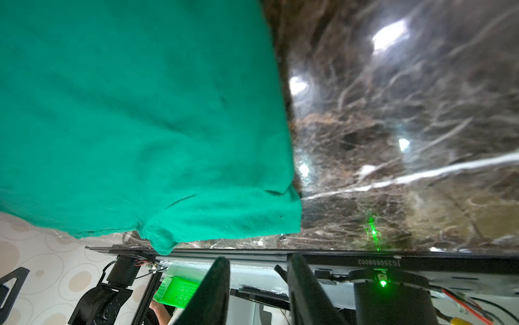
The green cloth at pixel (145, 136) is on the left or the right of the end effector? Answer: Left, judging by the image.
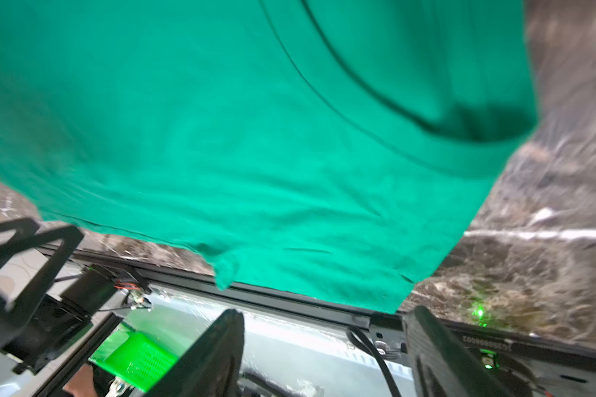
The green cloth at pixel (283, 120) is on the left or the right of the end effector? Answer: Left, judging by the image.
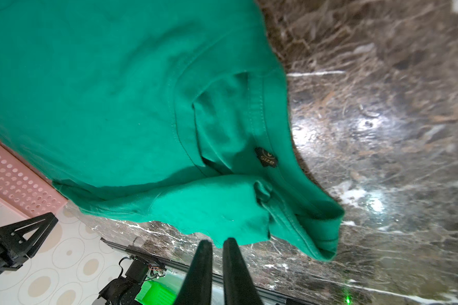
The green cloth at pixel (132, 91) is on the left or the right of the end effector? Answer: Left, judging by the image.
